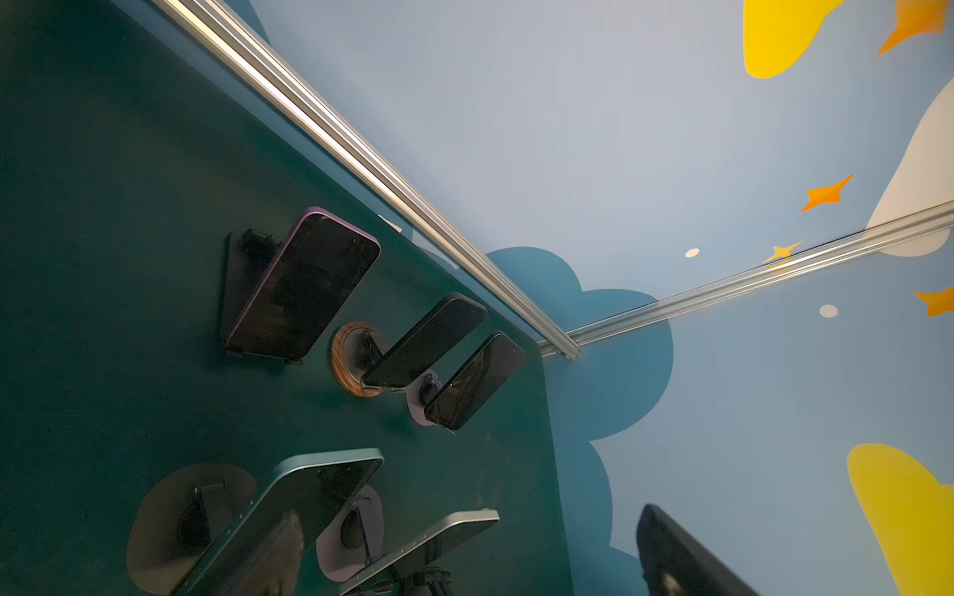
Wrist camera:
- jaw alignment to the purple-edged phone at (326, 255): Left 113 mm; up 17 mm.
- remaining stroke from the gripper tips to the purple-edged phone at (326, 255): 207 mm.
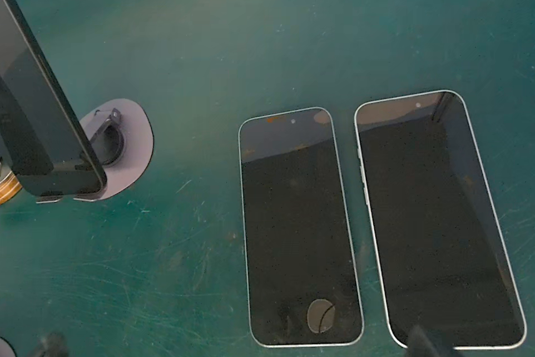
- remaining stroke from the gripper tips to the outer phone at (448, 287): 99 mm.
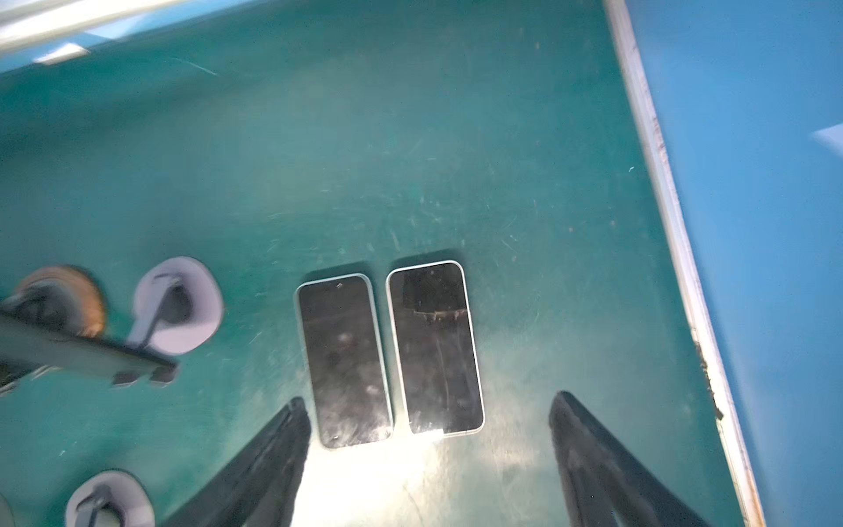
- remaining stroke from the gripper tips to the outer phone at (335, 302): 165 mm.
